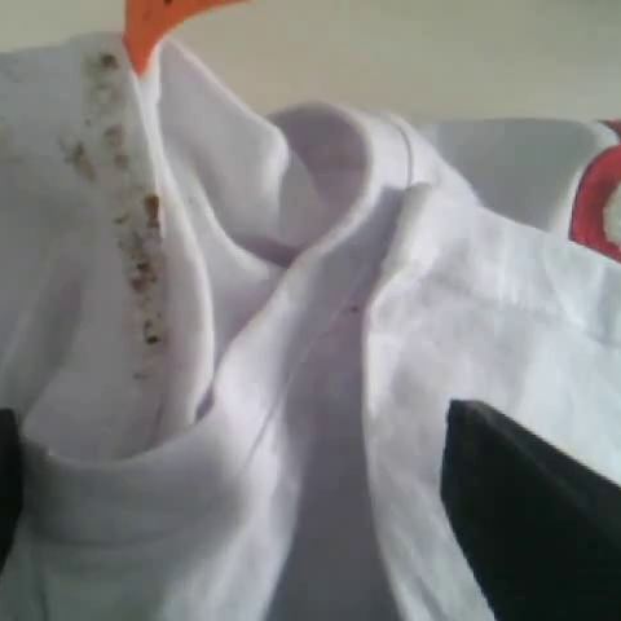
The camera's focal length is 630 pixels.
Query: What move in the plane at right angles to the fingers makes the tool tip face the collar at (x=329, y=170) head-on (centimeters)? Reply in plain English.
Result: 2.3 cm to the right and 4.4 cm up to line up with the collar at (x=329, y=170).
Query: What is the projected distance from the fingertips to the collar at (x=329, y=170) along the approach direction (centimeters)? Tell me briefly.
Result: Roughly 4.8 cm ahead of the tips.
